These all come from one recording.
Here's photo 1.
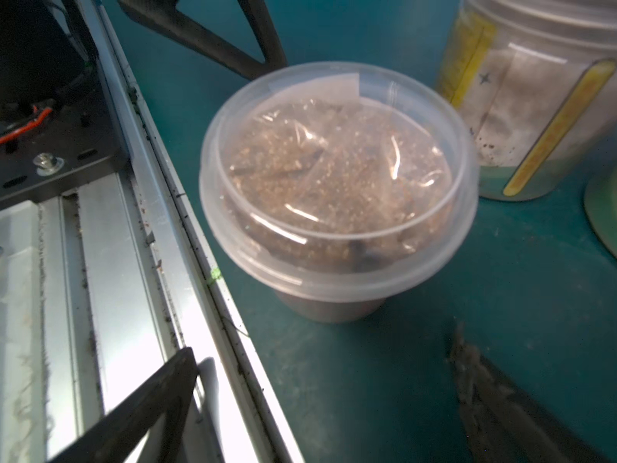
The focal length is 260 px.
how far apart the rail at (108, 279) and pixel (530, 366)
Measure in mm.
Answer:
About 186 mm
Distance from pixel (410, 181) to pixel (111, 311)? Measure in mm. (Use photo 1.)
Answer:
About 134 mm
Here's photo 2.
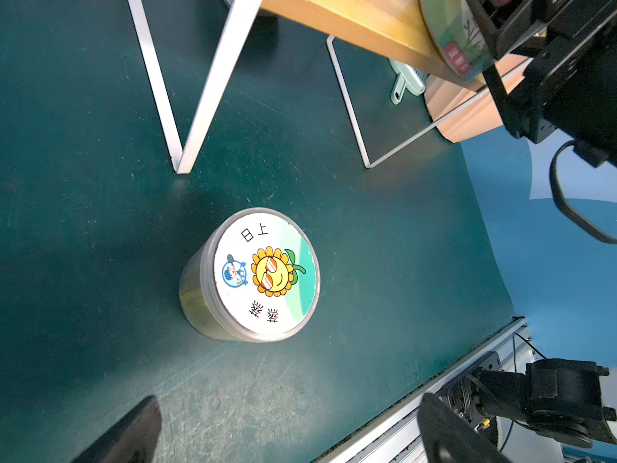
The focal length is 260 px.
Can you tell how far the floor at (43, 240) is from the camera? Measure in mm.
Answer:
About 158 mm
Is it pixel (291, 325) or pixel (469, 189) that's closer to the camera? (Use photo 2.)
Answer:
Pixel (291, 325)
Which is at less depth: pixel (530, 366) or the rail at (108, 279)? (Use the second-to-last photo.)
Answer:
Pixel (530, 366)
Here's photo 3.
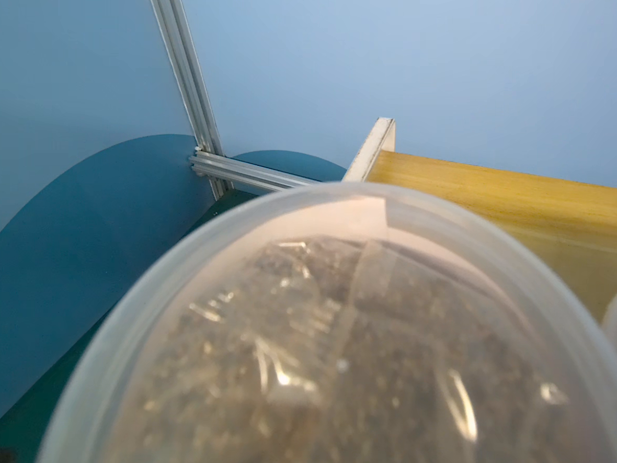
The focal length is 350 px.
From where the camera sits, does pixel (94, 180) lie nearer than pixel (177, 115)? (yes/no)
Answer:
Yes
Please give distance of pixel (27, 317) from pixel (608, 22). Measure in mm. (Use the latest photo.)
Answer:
About 783 mm
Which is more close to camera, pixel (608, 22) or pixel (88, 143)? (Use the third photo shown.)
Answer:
Pixel (608, 22)
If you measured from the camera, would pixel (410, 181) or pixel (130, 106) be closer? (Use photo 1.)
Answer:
Pixel (410, 181)
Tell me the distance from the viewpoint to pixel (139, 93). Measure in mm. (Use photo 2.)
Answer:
About 220 mm
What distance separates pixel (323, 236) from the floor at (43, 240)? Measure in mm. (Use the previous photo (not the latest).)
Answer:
About 242 mm
